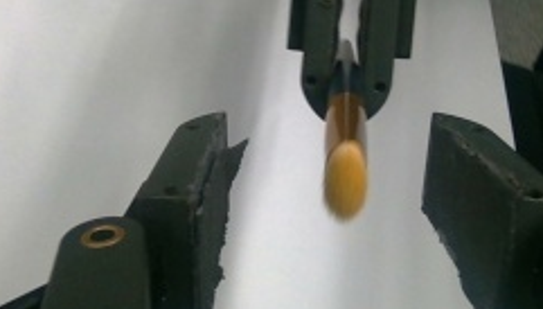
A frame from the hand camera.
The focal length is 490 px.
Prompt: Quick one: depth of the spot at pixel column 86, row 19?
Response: Around 26.9 centimeters.

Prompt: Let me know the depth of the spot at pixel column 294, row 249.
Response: Around 22.4 centimeters.

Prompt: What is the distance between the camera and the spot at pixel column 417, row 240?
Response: Around 23.1 centimeters.

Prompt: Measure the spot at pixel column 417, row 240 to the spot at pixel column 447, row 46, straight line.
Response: Around 12.1 centimeters.

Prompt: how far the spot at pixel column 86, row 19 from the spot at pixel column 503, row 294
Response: Around 25.7 centimeters.

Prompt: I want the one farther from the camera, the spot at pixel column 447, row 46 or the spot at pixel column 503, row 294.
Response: The spot at pixel column 447, row 46.

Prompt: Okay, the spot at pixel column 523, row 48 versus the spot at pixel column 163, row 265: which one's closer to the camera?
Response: The spot at pixel column 163, row 265.

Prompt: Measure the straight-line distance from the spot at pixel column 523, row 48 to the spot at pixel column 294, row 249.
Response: Around 104.8 centimeters.

